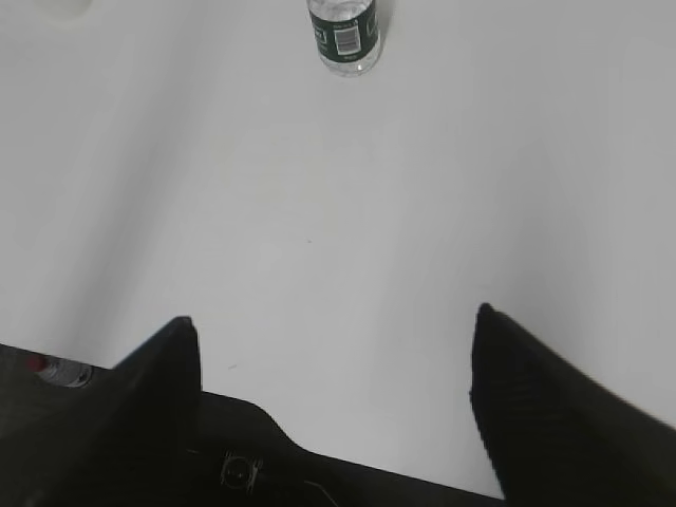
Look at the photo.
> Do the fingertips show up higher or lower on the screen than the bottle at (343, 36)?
The fingertips are lower in the picture.
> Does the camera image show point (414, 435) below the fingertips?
Yes.
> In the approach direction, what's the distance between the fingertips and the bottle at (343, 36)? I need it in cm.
Close to 35.0 cm.
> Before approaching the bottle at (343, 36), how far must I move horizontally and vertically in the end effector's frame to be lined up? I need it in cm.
Move the gripper 1.4 cm to the right and 4.5 cm up.
